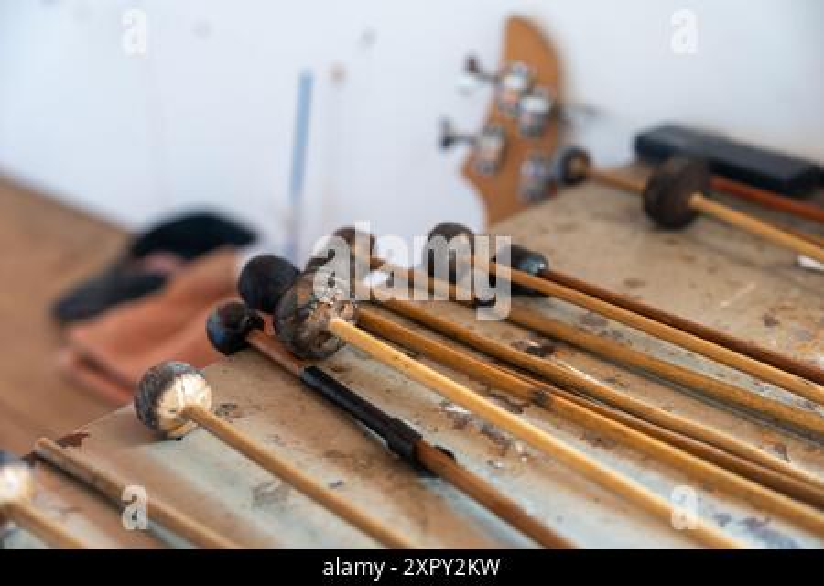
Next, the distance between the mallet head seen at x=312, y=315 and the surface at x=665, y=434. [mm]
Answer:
197
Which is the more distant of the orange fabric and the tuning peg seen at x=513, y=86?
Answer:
orange fabric
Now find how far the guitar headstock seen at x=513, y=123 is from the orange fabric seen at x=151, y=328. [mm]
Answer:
404
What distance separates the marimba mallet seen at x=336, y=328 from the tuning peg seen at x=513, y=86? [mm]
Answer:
352
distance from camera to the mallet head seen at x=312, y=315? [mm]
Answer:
743
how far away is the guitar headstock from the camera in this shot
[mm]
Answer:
1049
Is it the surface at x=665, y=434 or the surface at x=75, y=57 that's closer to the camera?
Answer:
surface at x=665, y=434
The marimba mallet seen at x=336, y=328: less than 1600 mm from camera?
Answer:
yes
